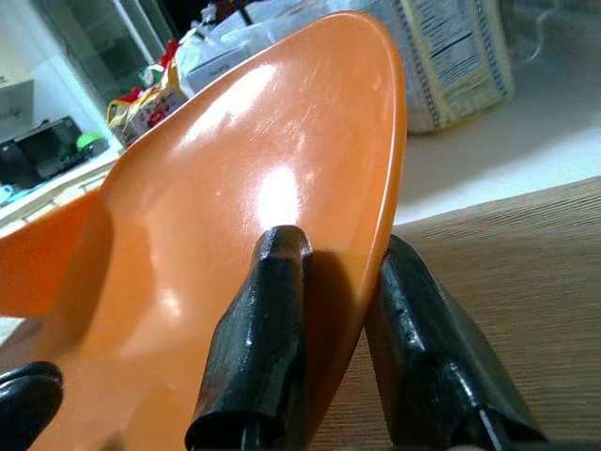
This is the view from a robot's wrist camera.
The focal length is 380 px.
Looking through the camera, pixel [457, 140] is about 10.1 inches away.
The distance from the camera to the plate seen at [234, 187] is 6.2 inches.
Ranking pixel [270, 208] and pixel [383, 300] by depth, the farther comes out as pixel [270, 208].
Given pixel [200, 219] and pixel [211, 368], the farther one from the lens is pixel [200, 219].
